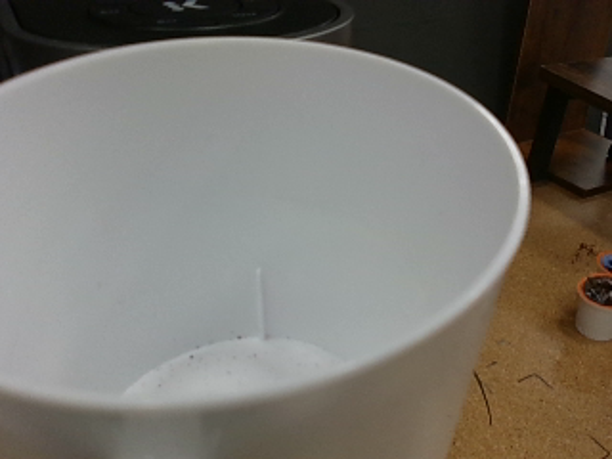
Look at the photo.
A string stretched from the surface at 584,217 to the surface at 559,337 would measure 24.0 centimetres.
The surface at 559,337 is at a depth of 52.1 centimetres.
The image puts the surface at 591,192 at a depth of 75.3 centimetres.
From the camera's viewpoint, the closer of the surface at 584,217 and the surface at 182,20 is the surface at 182,20.
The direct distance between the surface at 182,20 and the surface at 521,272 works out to 49.9 centimetres.
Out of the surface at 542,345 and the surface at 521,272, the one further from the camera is the surface at 521,272.
